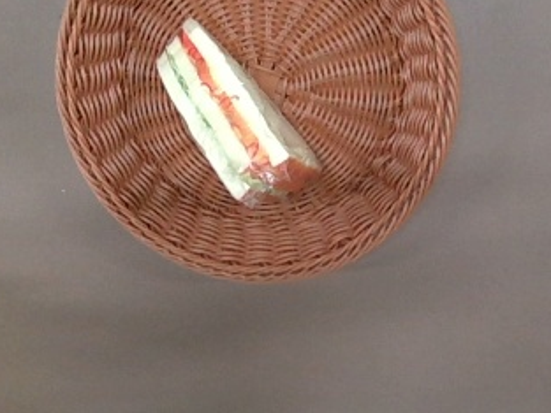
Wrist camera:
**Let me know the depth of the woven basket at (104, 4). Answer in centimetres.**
From the viewpoint of this photo, the woven basket at (104, 4) is 51.1 centimetres away.

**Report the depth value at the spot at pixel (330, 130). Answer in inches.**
Seen from the camera, the spot at pixel (330, 130) lies at a depth of 21.6 inches.

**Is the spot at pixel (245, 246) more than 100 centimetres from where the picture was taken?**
no

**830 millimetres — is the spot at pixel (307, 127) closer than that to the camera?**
yes

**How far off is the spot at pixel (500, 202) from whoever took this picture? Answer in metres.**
Along the camera's viewing axis, the spot at pixel (500, 202) is 0.569 metres out.

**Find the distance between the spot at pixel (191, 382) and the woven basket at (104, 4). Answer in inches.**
The woven basket at (104, 4) lies at a distance from the spot at pixel (191, 382) of about 13.1 inches.

